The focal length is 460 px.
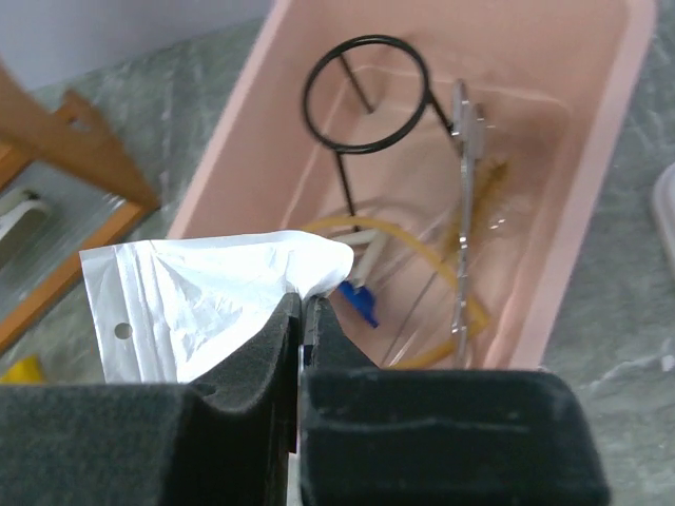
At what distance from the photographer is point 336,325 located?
0.373ft

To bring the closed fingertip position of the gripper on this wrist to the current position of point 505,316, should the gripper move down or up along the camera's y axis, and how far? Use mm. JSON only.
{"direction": "down", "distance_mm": 26}

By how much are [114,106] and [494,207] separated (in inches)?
17.14

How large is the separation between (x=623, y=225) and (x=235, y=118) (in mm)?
288

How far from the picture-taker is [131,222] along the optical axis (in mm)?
448

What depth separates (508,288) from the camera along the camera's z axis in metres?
0.326

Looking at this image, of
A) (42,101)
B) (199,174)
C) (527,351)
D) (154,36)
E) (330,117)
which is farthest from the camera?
(42,101)

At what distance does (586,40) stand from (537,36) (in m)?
0.030

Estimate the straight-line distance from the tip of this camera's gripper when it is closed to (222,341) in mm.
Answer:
32

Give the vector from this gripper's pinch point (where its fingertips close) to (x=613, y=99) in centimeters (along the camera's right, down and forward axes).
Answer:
(14.1, -9.1, 7.0)

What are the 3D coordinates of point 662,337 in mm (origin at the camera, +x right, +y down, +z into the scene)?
(223, 58, 317)

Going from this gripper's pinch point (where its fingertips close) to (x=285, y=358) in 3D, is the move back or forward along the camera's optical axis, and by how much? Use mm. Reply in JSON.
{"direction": "back", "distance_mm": 53}

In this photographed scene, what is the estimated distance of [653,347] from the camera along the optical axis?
0.317 metres

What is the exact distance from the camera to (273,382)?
3.17 inches

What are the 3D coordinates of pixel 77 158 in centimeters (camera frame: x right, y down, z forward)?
(-21.2, -7.7, 36.6)

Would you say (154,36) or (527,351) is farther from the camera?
(154,36)

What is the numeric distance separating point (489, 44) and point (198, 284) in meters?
0.256

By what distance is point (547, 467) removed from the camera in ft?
0.102

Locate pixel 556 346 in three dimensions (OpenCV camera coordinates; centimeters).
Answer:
(15.8, 6.7, 33.4)

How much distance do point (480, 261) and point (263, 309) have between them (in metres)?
0.235

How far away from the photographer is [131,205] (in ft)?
1.452

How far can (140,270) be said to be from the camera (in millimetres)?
152

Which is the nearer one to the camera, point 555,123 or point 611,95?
point 611,95

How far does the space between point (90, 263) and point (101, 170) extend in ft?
0.922

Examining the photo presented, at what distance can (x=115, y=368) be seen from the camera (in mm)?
154

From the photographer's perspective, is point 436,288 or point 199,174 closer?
point 199,174

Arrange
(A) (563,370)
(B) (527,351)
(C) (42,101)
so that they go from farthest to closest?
(C) (42,101)
(A) (563,370)
(B) (527,351)
